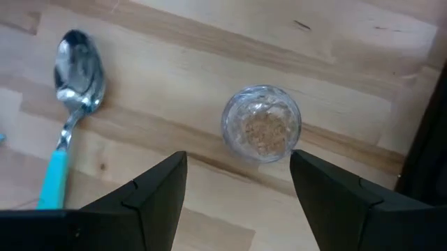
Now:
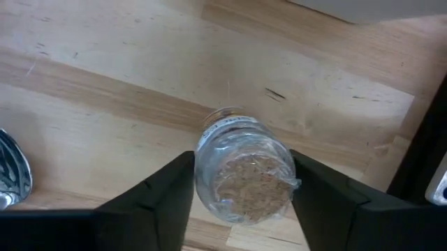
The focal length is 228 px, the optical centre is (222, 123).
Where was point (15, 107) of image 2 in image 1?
[102, 37]
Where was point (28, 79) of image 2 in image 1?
[114, 16]
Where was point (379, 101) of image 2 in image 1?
[402, 31]
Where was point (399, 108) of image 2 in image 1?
[423, 38]
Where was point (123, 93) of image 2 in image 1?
[180, 25]
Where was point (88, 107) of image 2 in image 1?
[153, 36]
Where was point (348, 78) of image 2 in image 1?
[369, 11]
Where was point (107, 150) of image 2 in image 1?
[164, 72]
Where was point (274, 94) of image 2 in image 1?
[301, 25]
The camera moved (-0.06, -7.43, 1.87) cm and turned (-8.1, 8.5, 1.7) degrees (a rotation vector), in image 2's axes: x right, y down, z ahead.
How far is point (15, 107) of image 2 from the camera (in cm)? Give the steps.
Same point in image 1: (102, 37)
Lens distortion: small
Corrected for the turn = (102, 37) rotated by (8.1, -8.5, -1.7) degrees = (40, -9)
Parallax in y = -9 − 107 = -116 px
Pixels from centre = -9 − 123 = -132 px
Depth = (focal length × move down − pixels from centre × move ahead) / parallax = (228 × (-7.43) − (-132) × 1.87) / (-116) = (-1694.04 − (-246.84)) / (-116) = -1447.2 / (-116) = 12.5 cm
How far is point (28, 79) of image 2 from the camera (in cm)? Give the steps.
Same point in image 1: (114, 16)
Lens distortion: small
Corrected for the turn = (114, 16) rotated by (8.1, -8.5, -1.7) degrees = (53, -35)
Parallax in y = -35 − 79 = -114 px
Pixels from centre = -35 − 123 = -158 px
Depth = (focal length × move down − pixels from centre × move ahead) / parallax = (228 × (-7.43) − (-158) × 1.87) / (-114) = (-1694.04 − (-295.46)) / (-114) = -1398.58 / (-114) = 12.3 cm
